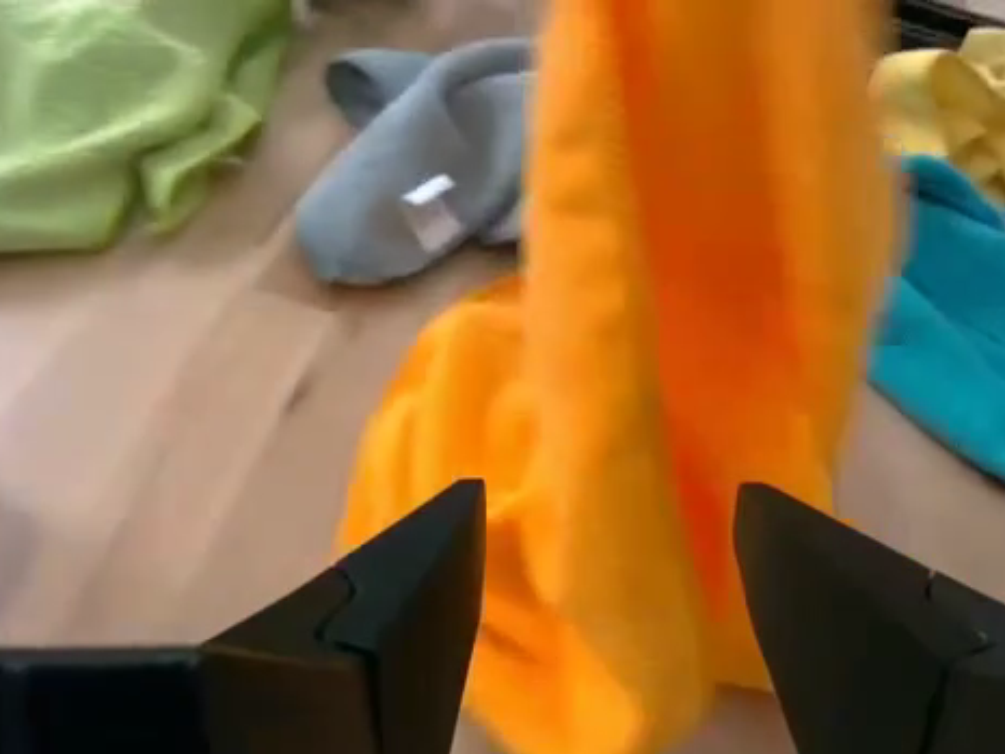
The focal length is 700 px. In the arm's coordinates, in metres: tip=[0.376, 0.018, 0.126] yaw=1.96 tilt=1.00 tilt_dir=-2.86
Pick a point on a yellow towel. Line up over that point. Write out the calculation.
Yellow towel: at (980, 106)
Going straight down, the gripper lands at: (524, 707)
Error right in the image ≈ 0.264 m
Error up in the image ≈ 0.343 m
Image right, in the arm's axes = (cos(yaw), sin(yaw)) = (cos(1.96), sin(1.96)) = (-0.379, 0.925)
Image up, in the arm's axes = (-sin(yaw), cos(yaw)) = (-0.925, -0.379)
Move = error right × image right + error up × image up = 0.264 × (-0.379, 0.925) + 0.343 × (-0.925, -0.379) = (-0.417, 0.114) m
Target = tip + move = (0.376, 0.018) + (-0.417, 0.114) = (-0.041, 0.132) m
Distance to move = √((-0.417)² + 0.114²) = 0.432 m
Lined up to begin with (within 0.02 m)? 0.432 ≥ 0.02, so no
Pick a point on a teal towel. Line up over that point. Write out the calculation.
Teal towel: at (967, 370)
Going straight down, the gripper lands at: (524, 707)
Error right in the image ≈ 0.206 m
Error up in the image ≈ 0.157 m
Image right, in the arm's axes = (cos(yaw), sin(yaw)) = (cos(1.96), sin(1.96)) = (-0.379, 0.925)
Image up, in the arm's axes = (-sin(yaw), cos(yaw)) = (-0.925, -0.379)
Move = error right × image right + error up × image up = 0.206 × (-0.379, 0.925) + 0.157 × (-0.925, -0.379) = (-0.223, 0.131) m
Target = tip + move = (0.376, 0.018) + (-0.223, 0.131) = (0.153, 0.149) m
Distance to move = √((-0.223)² + 0.131²) = 0.259 m
Lined up to begin with (within 0.02 m)? 0.259 ≥ 0.02, so no
